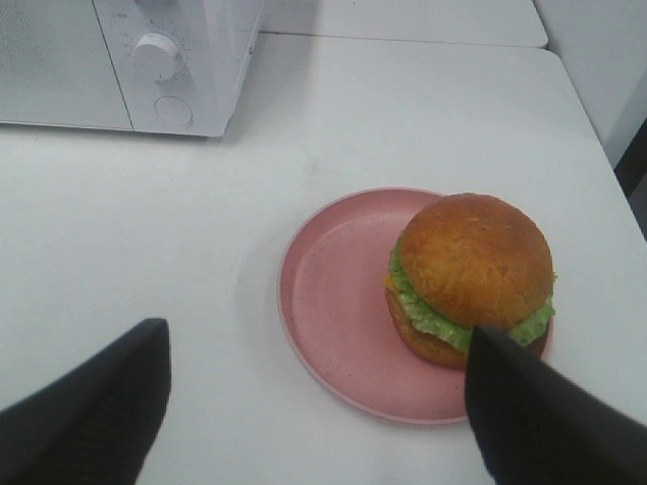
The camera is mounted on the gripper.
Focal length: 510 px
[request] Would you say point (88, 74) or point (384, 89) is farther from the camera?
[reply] Point (384, 89).
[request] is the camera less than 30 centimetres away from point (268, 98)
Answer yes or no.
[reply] No.
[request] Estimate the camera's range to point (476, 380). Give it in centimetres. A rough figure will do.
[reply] Approximately 12 centimetres.
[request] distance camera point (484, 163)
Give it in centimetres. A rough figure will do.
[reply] Approximately 52 centimetres.
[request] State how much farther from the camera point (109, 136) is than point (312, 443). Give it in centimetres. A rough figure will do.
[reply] Approximately 19 centimetres.
